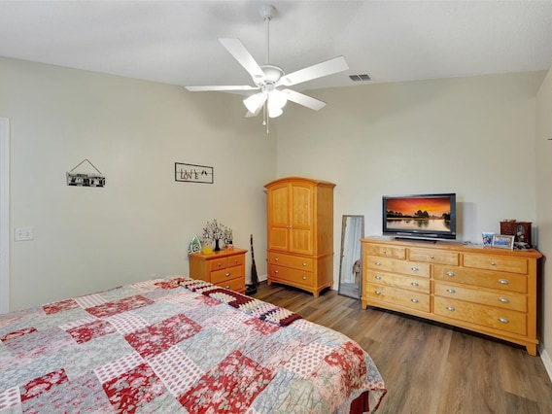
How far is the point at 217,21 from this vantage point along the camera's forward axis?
6.78ft

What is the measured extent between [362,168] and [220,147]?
6.97 feet

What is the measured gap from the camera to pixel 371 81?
11.4ft

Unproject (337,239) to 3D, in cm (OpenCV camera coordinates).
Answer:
(97, 51, 414)

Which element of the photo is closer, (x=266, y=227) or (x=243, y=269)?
(x=243, y=269)

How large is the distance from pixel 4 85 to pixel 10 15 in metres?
0.78

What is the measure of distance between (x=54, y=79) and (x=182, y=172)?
59.1 inches

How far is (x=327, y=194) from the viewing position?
4041 millimetres

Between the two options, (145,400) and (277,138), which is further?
(277,138)

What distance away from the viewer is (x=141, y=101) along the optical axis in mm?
3097

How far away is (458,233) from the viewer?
315 cm

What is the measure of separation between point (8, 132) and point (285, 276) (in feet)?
11.5

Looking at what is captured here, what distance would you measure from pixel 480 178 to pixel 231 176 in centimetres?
322

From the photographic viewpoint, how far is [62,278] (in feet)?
8.57

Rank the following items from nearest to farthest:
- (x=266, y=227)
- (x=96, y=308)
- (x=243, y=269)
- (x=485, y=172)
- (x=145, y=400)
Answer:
1. (x=145, y=400)
2. (x=96, y=308)
3. (x=485, y=172)
4. (x=243, y=269)
5. (x=266, y=227)

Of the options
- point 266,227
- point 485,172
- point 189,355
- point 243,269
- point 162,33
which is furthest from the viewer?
point 266,227

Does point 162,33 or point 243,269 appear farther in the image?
point 243,269

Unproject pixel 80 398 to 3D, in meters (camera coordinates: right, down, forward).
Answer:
(-0.71, 0.69, 0.97)

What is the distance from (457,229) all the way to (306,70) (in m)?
2.69

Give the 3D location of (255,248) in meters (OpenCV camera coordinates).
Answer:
(-0.35, 0.69, 4.48)

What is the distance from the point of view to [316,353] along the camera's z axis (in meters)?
1.24

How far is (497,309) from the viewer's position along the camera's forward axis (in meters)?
2.50

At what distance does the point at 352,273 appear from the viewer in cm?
395
